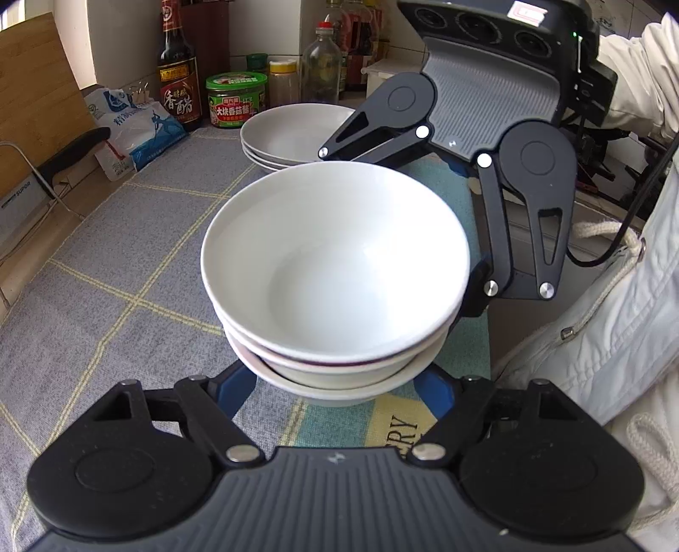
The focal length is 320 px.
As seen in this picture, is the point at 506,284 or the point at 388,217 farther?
the point at 388,217

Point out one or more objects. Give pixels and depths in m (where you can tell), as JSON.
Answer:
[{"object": "clear bottle", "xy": [321, 64]}, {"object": "grey checked mat", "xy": [106, 276], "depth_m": 0.235}, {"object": "dark sauce bottle", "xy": [178, 72], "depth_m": 0.363}, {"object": "green-lidded jar", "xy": [236, 100], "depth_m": 0.415}, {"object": "desk", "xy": [26, 259]}]

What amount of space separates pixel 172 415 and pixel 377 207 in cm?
13.0

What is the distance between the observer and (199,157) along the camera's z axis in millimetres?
380

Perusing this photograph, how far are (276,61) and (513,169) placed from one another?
508 mm

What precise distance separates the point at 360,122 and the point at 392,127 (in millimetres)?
27

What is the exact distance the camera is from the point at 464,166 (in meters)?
0.147

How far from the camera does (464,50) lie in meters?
0.121

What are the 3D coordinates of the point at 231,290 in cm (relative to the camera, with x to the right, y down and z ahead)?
(-4.3, 0.2, 12.6)

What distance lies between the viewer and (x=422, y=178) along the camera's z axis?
368mm

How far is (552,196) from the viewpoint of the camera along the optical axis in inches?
4.58

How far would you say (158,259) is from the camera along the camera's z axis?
253 millimetres

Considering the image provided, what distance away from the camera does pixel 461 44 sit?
0.385 feet

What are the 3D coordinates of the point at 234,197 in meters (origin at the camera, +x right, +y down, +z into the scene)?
(-0.047, -0.040, 0.137)

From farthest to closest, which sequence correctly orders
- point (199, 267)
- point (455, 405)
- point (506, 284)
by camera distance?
1. point (199, 267)
2. point (506, 284)
3. point (455, 405)

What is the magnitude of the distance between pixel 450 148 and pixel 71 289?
325 mm

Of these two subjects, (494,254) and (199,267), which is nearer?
(494,254)

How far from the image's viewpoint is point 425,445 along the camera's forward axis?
0.200ft
